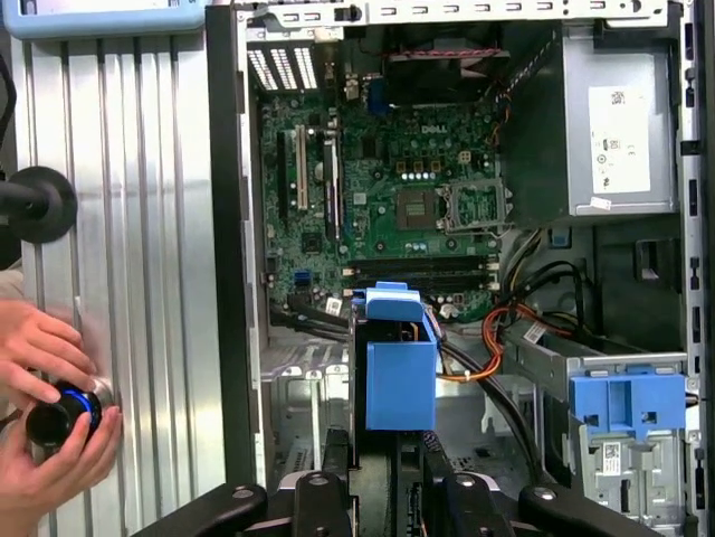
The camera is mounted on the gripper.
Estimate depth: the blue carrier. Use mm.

127

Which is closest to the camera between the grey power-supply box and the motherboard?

grey power-supply box

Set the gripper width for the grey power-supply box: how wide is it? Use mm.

149

